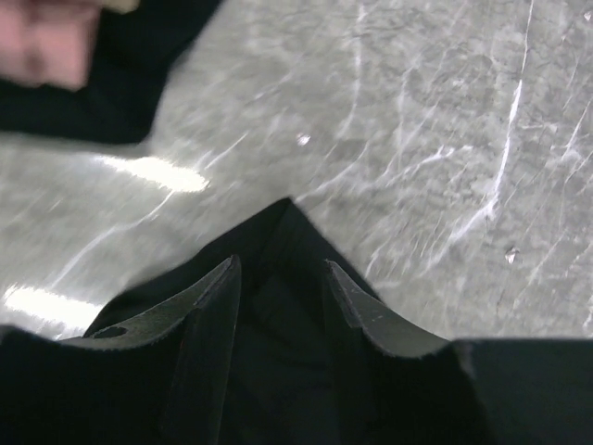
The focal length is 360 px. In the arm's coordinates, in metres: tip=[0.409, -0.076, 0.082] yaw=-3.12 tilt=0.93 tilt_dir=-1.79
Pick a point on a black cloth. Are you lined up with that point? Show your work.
Black cloth: at (141, 42)
Where the gripper would land if it went straight down: (253, 256)
Offset right in the image ≈ -0.059 m
Offset up in the image ≈ 0.102 m
Image right, in the arm's axes = (cos(yaw), sin(yaw)) = (cos(-3.12), sin(-3.12)) = (-1.000, -0.022)
Image up, in the arm's axes = (-sin(yaw), cos(yaw)) = (0.022, -1.000)
Move = offset right × image right + offset up × image up = -0.059 × (-1.000, -0.022) + 0.102 × (0.022, -1.000) = (0.061, -0.101) m
Goal = tip + move = (0.409, -0.076) + (0.061, -0.101) = (0.470, -0.177) m
Length of the move = √(0.061² + (-0.101)²) = 0.118 m
Lined up (within 0.02 m)? 0.118 ≥ 0.02, so no
